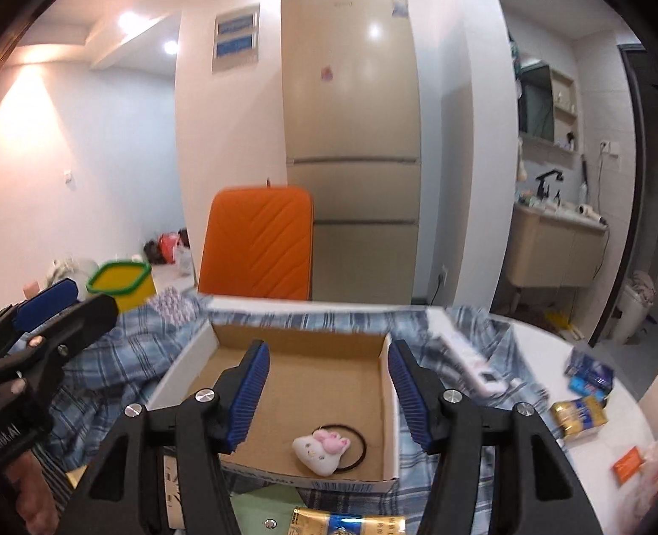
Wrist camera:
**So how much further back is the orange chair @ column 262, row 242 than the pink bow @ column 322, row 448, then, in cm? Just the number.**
44.7

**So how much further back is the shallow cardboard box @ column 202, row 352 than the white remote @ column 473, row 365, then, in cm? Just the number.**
4.6

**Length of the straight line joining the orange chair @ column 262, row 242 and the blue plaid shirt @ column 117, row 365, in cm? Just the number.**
44.9

